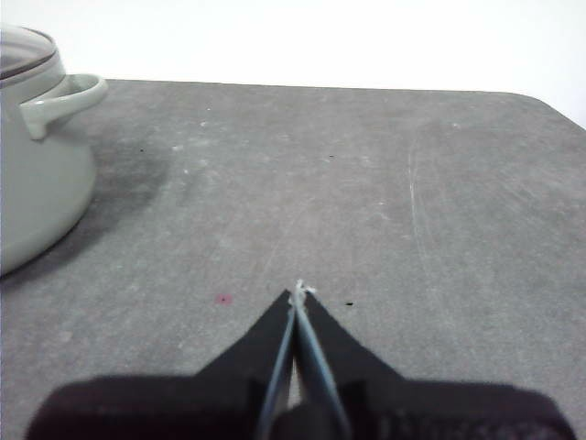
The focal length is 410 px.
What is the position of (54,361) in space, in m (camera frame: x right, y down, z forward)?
(-0.145, 0.084, 0.244)

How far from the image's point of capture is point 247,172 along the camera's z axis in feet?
1.482

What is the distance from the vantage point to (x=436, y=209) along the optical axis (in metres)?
0.400

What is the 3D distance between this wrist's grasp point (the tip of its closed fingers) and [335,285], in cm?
17.7

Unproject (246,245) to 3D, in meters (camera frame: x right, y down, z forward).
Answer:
(-0.045, 0.022, 0.344)

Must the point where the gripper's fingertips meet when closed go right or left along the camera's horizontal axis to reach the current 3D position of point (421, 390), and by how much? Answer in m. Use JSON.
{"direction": "right", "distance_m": 0.017}

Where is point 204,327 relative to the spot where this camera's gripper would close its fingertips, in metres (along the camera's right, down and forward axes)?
(-0.062, 0.045, 0.136)

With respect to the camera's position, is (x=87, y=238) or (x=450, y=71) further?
(x=450, y=71)

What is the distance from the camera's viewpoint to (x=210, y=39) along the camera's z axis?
0.663 metres

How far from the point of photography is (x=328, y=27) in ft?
2.139

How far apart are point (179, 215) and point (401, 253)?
0.655 feet

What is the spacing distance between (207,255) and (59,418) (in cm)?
28.2

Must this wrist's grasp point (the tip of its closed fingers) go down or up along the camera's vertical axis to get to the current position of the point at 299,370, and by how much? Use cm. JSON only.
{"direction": "down", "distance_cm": 1.8}

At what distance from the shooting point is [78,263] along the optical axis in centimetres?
31.7

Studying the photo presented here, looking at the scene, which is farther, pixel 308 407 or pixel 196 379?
pixel 308 407

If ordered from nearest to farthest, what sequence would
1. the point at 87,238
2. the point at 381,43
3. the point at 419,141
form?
the point at 87,238, the point at 419,141, the point at 381,43

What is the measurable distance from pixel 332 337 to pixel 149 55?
70.0cm

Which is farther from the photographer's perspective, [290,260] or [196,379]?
[290,260]

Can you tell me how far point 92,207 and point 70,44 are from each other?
1.426 feet

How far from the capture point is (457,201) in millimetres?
415

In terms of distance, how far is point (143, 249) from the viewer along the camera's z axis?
0.333 m

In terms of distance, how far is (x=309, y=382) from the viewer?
0.337 ft

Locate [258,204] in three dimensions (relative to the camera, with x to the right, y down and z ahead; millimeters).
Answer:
(-40, -13, 396)

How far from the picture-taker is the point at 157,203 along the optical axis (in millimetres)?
393

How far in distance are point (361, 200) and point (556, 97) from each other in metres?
0.511

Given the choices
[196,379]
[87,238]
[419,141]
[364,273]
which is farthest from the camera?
[419,141]

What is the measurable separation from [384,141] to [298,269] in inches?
11.01
